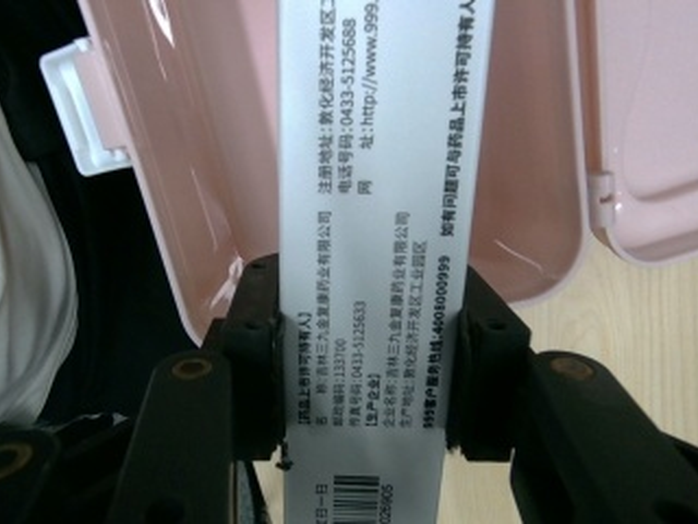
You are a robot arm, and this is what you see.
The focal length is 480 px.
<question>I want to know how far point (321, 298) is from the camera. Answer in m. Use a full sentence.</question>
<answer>The depth of point (321, 298) is 0.076m.</answer>
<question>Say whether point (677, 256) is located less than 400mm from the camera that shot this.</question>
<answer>yes</answer>
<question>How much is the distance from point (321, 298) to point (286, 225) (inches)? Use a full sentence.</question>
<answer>Taking depth into account, point (321, 298) and point (286, 225) are 0.5in apart.</answer>
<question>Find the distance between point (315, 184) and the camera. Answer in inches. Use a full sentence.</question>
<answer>In this image, the depth of point (315, 184) is roughly 2.8in.</answer>
